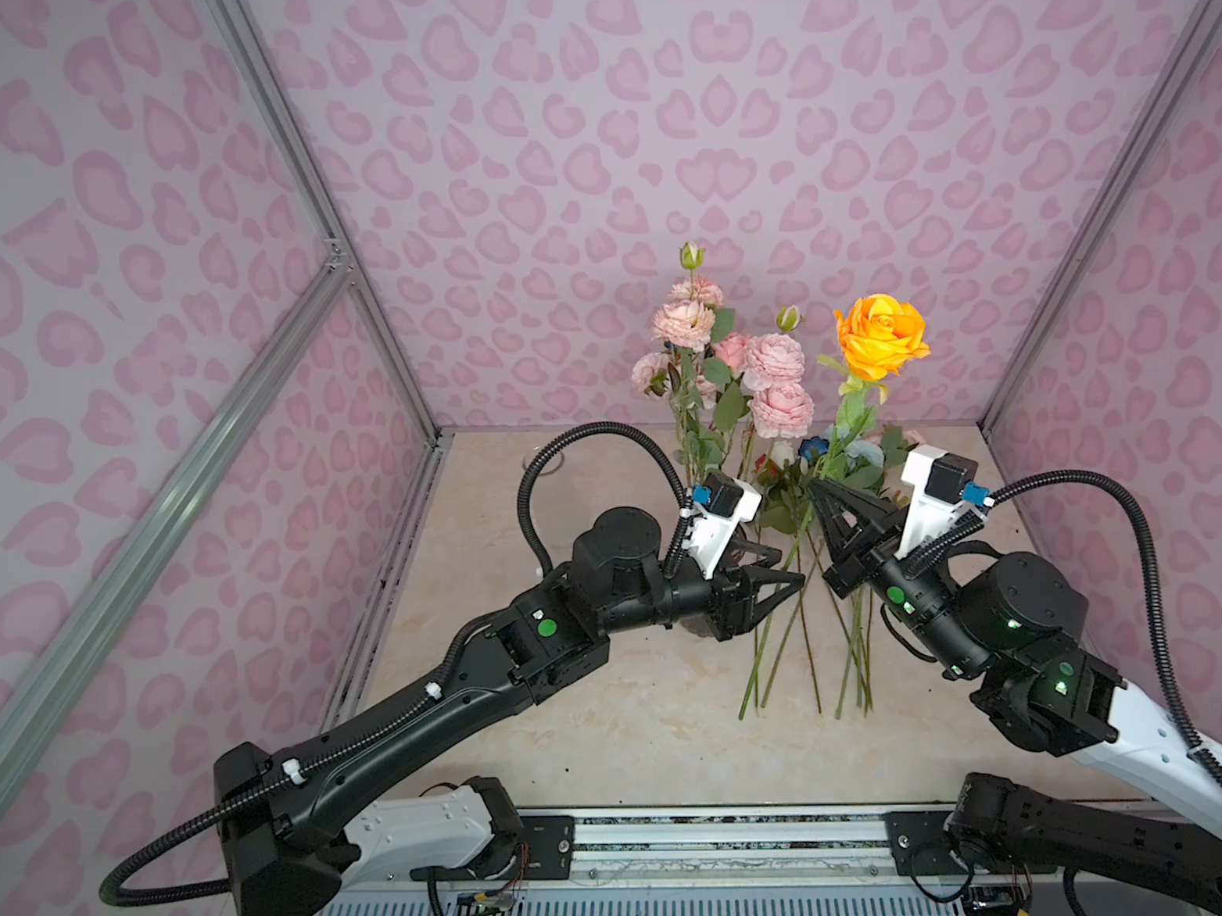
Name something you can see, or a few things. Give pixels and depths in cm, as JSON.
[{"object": "aluminium frame post", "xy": [1204, 25], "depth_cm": 72.3}, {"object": "aluminium frame corner post", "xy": [312, 184], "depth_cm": 85.2}]
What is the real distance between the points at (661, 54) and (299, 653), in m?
0.994
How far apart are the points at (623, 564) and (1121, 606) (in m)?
0.887
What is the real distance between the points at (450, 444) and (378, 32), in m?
0.692
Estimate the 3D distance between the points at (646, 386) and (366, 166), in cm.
53.4
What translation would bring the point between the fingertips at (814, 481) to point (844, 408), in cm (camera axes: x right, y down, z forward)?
1.3, -6.4, -5.7
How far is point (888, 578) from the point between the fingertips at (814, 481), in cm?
11.4
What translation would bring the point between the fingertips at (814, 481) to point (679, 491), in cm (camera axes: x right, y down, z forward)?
-12.9, 0.9, -3.7
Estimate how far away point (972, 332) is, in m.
1.098
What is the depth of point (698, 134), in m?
0.852
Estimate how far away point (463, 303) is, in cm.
104.8
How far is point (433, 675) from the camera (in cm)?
45.4
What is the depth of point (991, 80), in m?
0.799
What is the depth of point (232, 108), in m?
0.741
